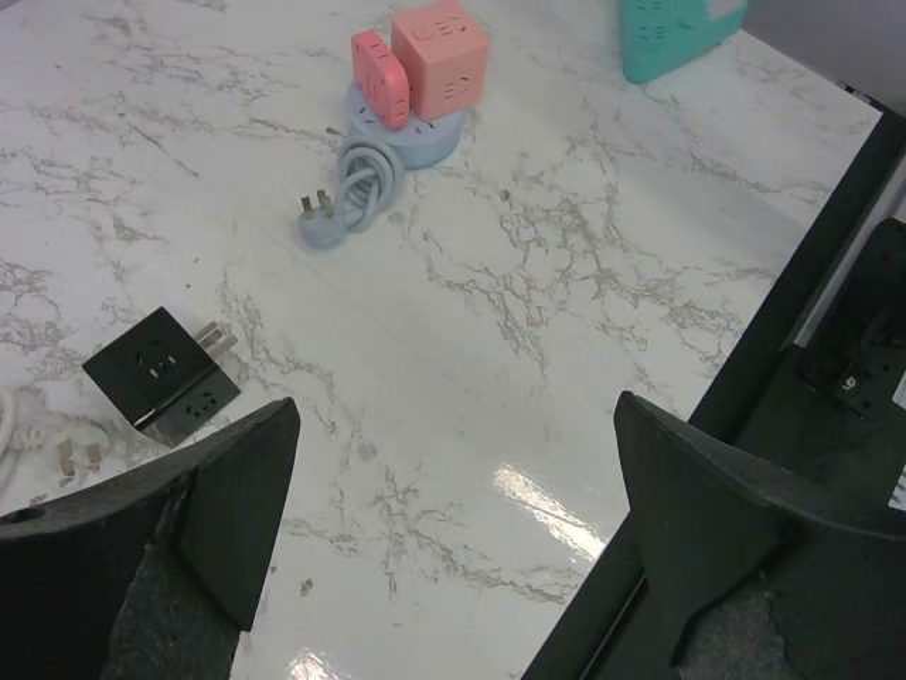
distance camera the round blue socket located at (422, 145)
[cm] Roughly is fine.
Relative to the camera, the round blue socket located at (422, 145) sits at a depth of 46 cm.

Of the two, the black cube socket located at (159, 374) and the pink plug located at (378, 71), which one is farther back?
Of the two, the black cube socket located at (159, 374) and the pink plug located at (378, 71), the farther is the pink plug.

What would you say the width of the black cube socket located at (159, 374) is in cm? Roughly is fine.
The physical width of the black cube socket located at (159, 374) comes out to 8 cm.

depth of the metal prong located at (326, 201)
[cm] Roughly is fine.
The range from the camera to the metal prong located at (326, 201) is 42 cm.

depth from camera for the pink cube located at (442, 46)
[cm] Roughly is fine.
From the viewpoint of this photo, the pink cube located at (442, 46) is 42 cm away.

